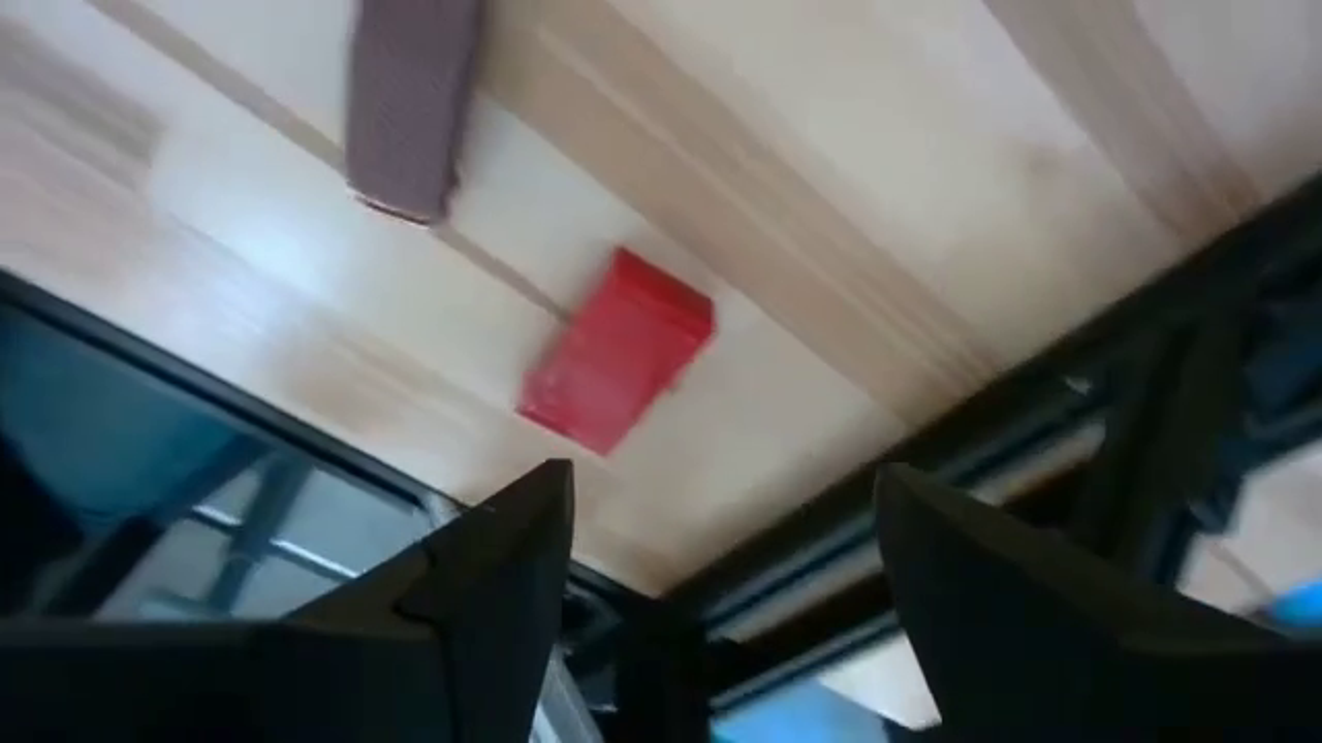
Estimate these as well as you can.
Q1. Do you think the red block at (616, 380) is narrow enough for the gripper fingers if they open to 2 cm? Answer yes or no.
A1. No

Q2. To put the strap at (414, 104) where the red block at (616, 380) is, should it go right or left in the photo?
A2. right

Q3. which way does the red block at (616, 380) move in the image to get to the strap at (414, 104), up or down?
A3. up

